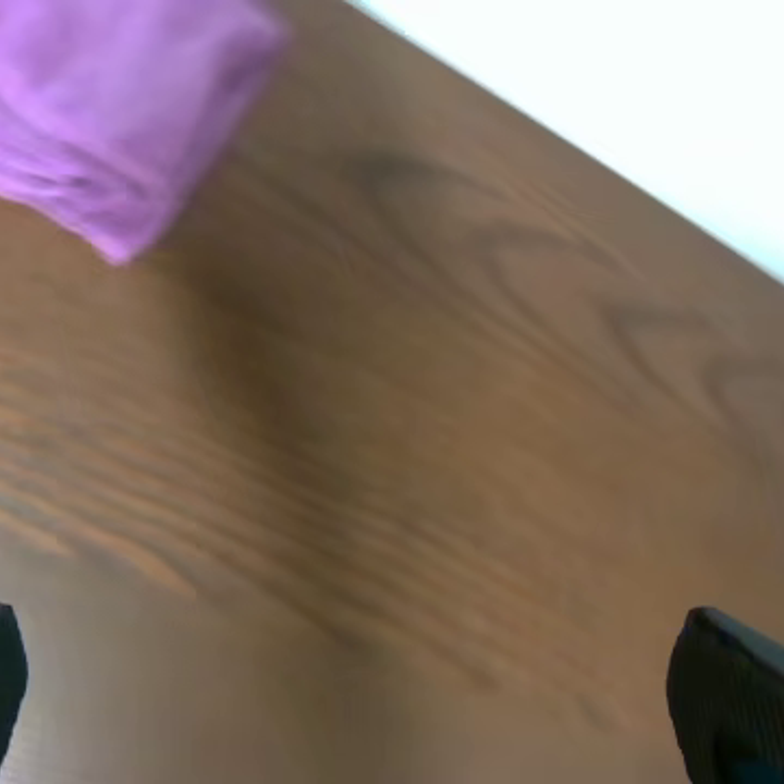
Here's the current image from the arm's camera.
[INFO] fingertip line-up move for the purple cloth near (101, 88): 10.9cm left / 5.6cm up
[INFO] fingers to the purple cloth near (101, 88) forward along the tool axis: 27.6cm
